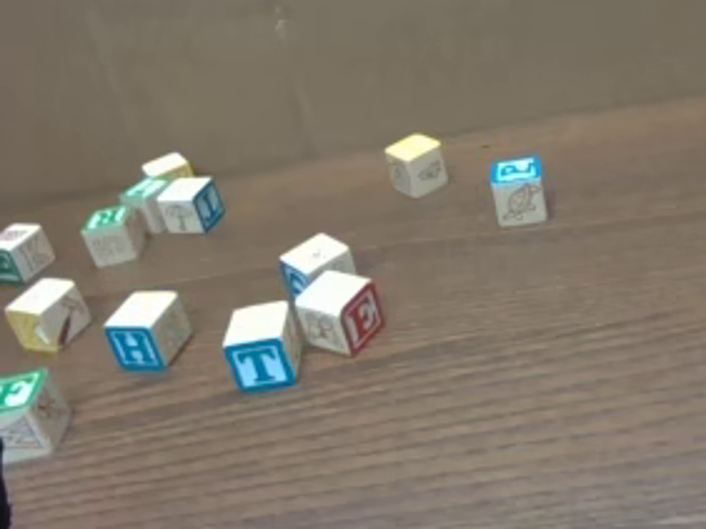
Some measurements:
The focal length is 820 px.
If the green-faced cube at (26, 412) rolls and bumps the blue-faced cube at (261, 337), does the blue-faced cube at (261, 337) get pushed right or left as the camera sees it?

Right.

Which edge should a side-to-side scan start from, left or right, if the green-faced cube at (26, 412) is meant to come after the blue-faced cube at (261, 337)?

Right.

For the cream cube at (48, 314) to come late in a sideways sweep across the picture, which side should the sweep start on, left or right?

Right.

